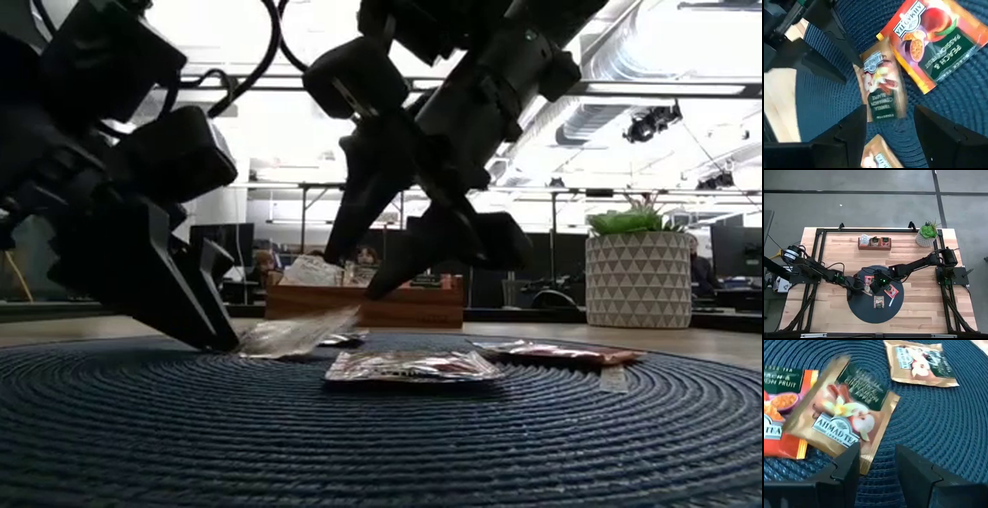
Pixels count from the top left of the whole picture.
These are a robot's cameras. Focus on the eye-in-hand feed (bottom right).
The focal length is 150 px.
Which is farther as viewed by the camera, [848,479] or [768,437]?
[768,437]

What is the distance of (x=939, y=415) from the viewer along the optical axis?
0.476 feet

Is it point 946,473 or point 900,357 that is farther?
point 900,357

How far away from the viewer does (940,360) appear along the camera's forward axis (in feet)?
0.595

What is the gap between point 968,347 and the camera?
21.6 centimetres

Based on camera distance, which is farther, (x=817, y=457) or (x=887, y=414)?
(x=887, y=414)

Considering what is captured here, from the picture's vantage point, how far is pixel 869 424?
119 millimetres

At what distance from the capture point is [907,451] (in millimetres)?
92

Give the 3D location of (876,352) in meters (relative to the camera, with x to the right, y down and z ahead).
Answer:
(0.000, -0.078, 0.164)

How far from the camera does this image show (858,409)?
0.120m

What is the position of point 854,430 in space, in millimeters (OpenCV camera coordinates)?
(-16, 5, 112)

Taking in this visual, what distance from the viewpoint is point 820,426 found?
0.342 feet

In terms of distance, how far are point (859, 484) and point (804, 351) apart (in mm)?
128

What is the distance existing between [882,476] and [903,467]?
0.025 meters

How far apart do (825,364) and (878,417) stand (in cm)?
7.1

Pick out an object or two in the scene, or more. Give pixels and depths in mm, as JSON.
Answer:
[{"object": "brown sachet", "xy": [847, 417], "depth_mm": 114}]

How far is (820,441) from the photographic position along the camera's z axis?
0.101m

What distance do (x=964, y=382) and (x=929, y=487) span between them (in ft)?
0.522
